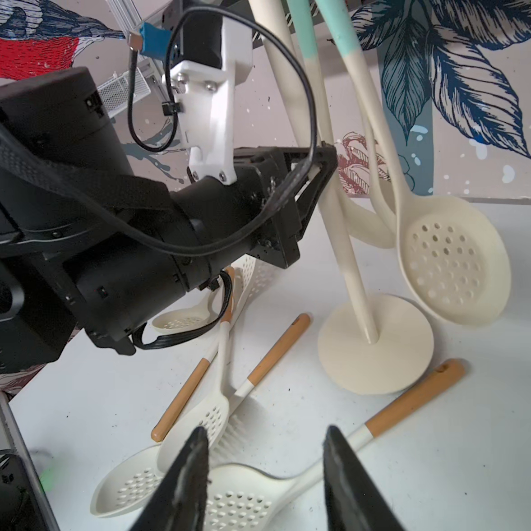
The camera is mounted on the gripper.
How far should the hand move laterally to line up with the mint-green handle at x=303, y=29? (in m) 0.028 right
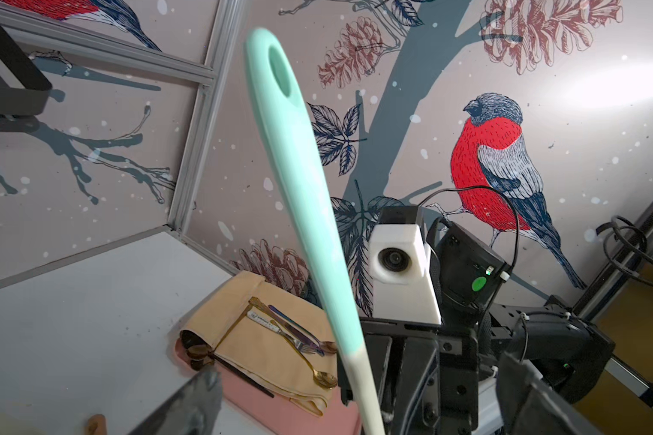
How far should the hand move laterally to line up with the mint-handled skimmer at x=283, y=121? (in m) 0.023 left
